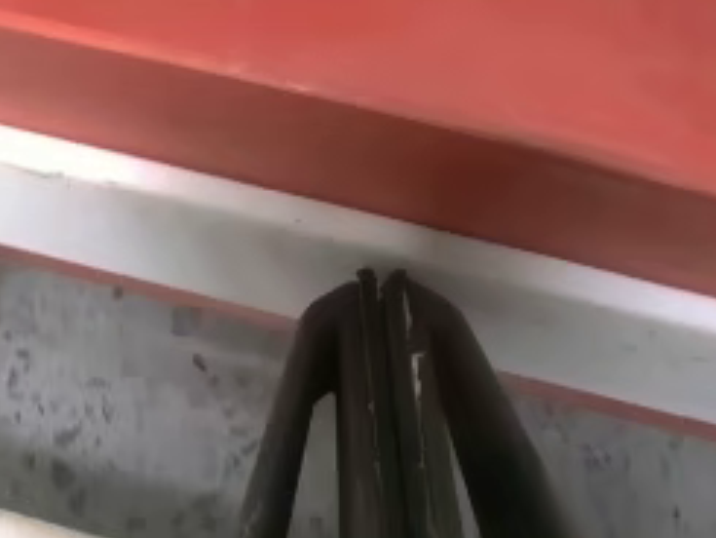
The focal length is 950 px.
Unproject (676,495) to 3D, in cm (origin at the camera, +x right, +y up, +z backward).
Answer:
(5.5, -3.9, -16.4)

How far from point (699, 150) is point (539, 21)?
0.038m

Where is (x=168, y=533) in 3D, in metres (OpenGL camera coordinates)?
(-0.032, -0.044, -0.153)

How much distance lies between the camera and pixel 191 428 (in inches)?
6.36

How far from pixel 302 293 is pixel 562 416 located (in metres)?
0.061

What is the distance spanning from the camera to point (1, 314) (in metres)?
0.167

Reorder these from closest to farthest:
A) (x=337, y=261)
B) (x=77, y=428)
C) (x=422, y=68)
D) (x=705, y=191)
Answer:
(x=705, y=191) < (x=337, y=261) < (x=77, y=428) < (x=422, y=68)

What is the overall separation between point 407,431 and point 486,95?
3.92 inches

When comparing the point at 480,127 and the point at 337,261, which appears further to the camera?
the point at 337,261

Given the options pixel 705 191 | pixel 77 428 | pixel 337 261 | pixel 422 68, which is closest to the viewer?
pixel 705 191

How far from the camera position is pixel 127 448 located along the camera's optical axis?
6.26 inches

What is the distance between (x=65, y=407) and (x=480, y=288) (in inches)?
3.19

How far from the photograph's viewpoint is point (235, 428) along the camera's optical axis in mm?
162

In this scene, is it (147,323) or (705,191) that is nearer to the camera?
(705,191)

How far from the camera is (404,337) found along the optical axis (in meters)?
0.107

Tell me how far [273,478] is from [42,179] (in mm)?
54

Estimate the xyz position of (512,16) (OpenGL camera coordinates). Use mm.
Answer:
(29, 47, -187)

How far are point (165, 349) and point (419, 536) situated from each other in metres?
0.094

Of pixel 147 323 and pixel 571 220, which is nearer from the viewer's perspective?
pixel 571 220

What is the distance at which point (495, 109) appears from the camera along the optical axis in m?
0.178

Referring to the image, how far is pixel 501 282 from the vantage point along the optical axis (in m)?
0.117

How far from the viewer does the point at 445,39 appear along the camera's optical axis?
0.183 m

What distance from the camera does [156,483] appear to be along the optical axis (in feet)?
0.515
